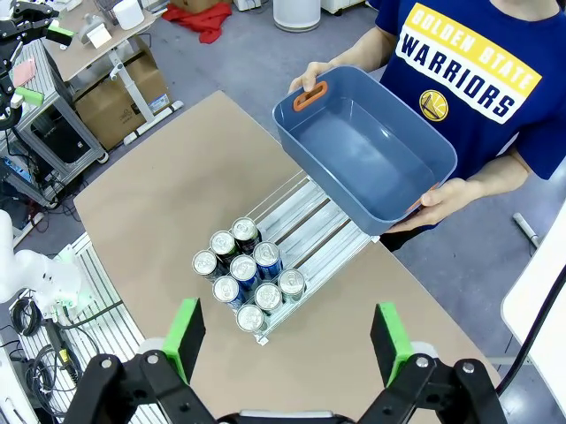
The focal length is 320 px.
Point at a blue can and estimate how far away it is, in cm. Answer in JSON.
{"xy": [226, 291], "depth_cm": 59.1}
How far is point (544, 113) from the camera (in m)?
0.382
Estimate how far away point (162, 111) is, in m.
2.022
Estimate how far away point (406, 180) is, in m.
0.547
